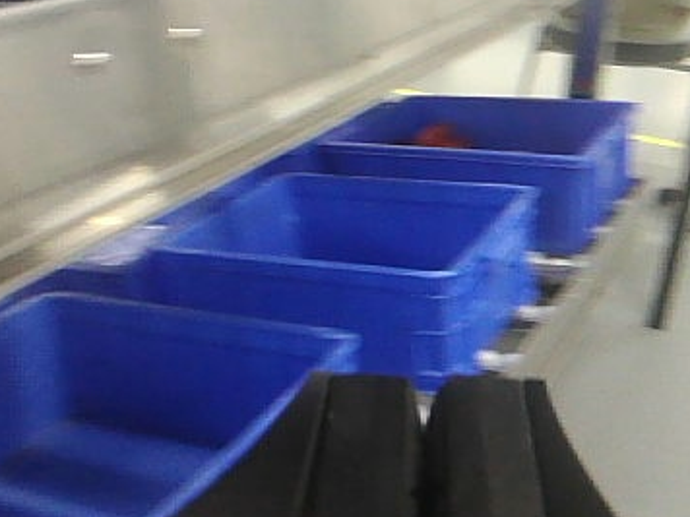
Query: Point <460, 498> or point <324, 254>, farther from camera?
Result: Point <324, 254> is the farther one.
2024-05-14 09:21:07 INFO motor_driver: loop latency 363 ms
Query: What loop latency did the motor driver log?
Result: The motor driver logged a loop latency of 363 ms.
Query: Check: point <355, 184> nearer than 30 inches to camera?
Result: No.
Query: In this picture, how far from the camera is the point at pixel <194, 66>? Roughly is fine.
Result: 18 inches, roughly.
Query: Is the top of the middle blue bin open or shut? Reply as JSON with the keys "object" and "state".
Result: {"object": "middle blue bin", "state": "open"}
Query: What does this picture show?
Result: It shows a row of blue plastic bins beside a metal panel, with my dark gripper at the bottom edge.
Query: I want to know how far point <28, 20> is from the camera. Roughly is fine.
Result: Somewhere near 14 inches.
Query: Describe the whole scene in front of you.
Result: Three open blue bins stand in a line running away from me, along a metal panel on the left. The farthest bin has something reddish in it, and a pale floor is visible on the right. The image is a bit blurry, and the dark fingers of my gripper show at the bottom.
